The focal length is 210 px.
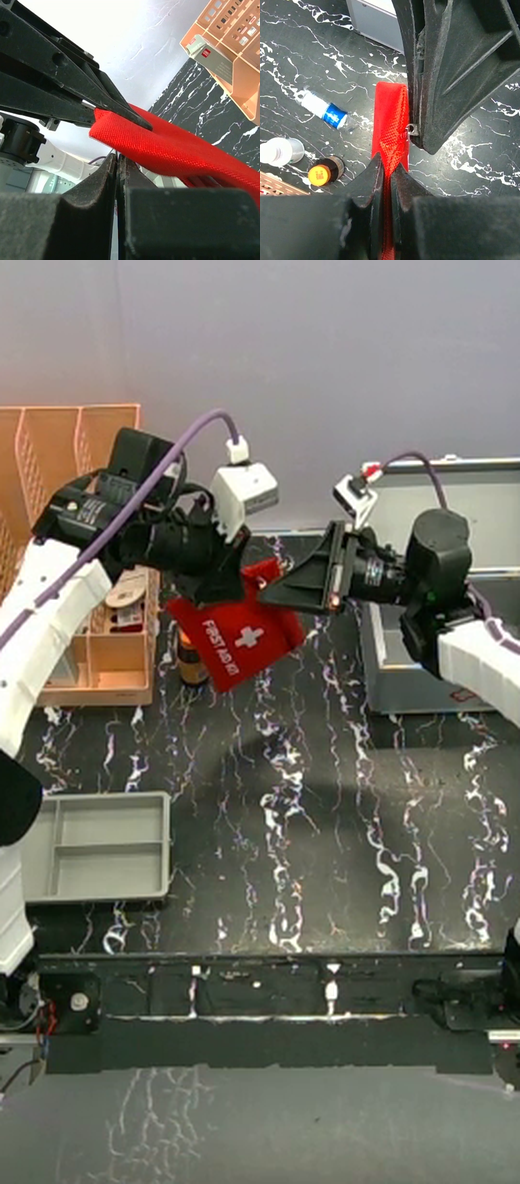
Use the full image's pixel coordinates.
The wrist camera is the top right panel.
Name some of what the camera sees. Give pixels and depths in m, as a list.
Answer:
- orange cap (323, 170): 0.303 m
- white-capped bottle (279, 150): 0.311 m
- blue label (326, 110): 0.376 m

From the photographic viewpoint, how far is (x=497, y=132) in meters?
0.42

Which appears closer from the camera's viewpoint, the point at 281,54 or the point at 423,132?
the point at 423,132

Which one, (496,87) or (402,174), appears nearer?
(402,174)

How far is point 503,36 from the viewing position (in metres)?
0.11

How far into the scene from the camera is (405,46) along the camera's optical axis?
5.04 inches

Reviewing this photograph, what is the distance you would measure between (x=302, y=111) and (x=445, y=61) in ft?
1.15

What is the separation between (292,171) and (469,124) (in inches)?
13.82

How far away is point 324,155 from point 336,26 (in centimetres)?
24.9

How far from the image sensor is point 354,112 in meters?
0.41

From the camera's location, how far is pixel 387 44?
404mm

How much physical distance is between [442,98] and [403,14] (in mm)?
54

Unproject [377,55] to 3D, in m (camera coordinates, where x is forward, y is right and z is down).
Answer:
(0.412, -0.025, -0.144)

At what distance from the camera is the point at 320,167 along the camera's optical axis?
0.30 metres

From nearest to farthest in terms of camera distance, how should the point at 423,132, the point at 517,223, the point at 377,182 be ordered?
1. the point at 517,223
2. the point at 377,182
3. the point at 423,132

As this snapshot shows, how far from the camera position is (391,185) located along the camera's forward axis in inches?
3.52

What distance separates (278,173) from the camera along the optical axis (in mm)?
395

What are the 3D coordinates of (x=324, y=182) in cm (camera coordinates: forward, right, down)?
(30.3, -9.3, 7.5)
